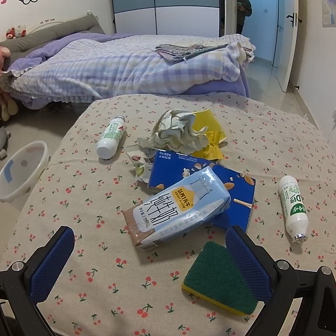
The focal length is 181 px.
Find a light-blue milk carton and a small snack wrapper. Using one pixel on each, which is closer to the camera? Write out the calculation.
Light-blue milk carton: at (176, 207), depth ≈ 19.8 cm
Small snack wrapper: at (139, 162), depth ≈ 27.9 cm
Compare the depths: 19.8 < 27.9
Closer to the camera: light-blue milk carton
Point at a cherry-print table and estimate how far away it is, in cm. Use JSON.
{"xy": [90, 262], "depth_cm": 20.4}
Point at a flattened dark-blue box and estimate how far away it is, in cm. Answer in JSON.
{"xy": [234, 195], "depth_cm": 22.9}
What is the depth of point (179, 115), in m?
0.251
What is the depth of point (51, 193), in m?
0.292
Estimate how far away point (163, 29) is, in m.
1.895
